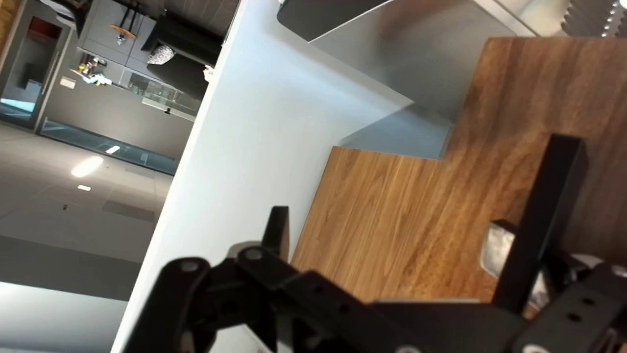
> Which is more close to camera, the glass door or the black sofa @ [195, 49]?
the black sofa
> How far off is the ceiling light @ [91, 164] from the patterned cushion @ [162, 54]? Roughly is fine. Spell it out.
two thousand forty-six millimetres
